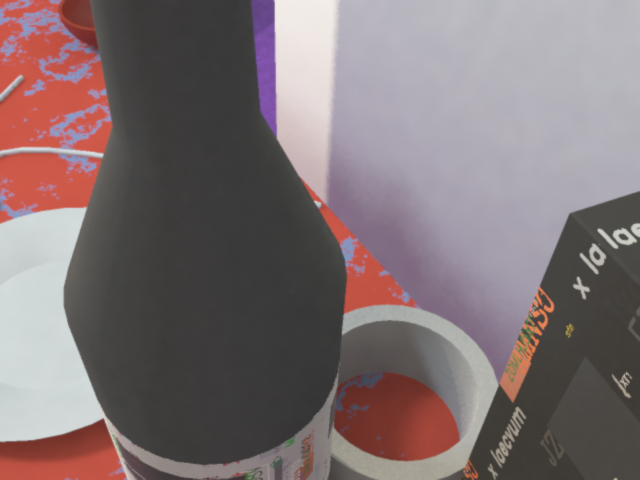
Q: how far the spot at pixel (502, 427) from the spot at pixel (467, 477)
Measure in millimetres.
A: It comes to 53 millimetres.
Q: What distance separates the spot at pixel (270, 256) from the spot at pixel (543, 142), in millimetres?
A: Approximately 575 millimetres.
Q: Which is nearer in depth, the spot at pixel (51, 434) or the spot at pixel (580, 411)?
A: The spot at pixel (580, 411) is the nearer one.
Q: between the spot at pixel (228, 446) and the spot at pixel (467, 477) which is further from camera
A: The spot at pixel (467, 477).
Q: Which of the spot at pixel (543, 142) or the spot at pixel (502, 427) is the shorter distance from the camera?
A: Closer: the spot at pixel (502, 427)
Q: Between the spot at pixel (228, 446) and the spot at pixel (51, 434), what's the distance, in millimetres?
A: They're about 193 millimetres apart.
